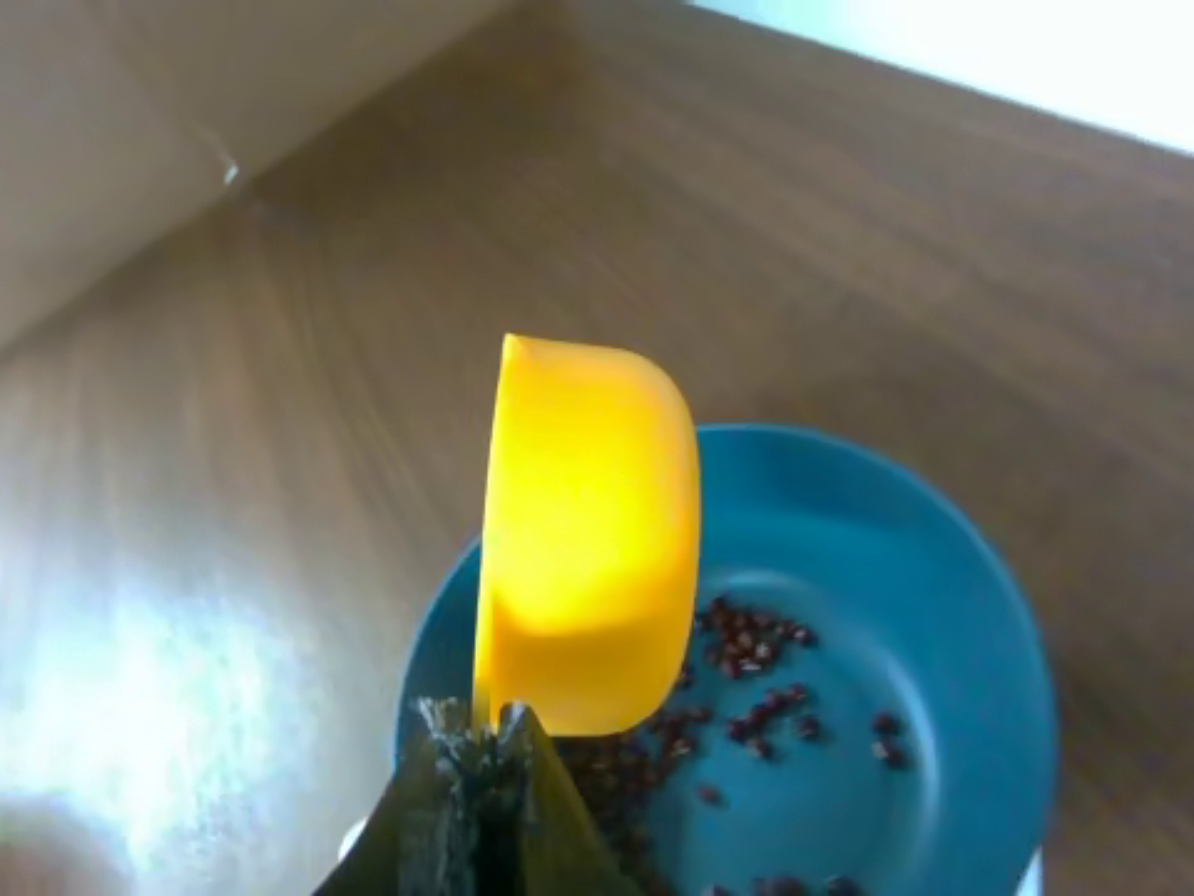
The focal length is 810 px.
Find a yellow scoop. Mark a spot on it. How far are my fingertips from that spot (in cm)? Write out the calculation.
Where the fingertips would meet: pixel (491, 743), depth ≈ 9.5 cm
Yellow scoop: pixel (590, 501), depth ≈ 11.1 cm
Ahead = object depth - fingertip depth = 11.1 - 9.5 = 1.6 cm
Right of the fingertips ≈ 1.4 cm
Down from the fingertips ≈ -2.7 cm
Distance = √(ahead² + right² + down²) = √(1.6² + 1.4² + (-2.7)²) = 3.4 cm
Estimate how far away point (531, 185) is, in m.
0.609
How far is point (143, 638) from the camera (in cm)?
47.2
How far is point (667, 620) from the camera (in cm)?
11.3
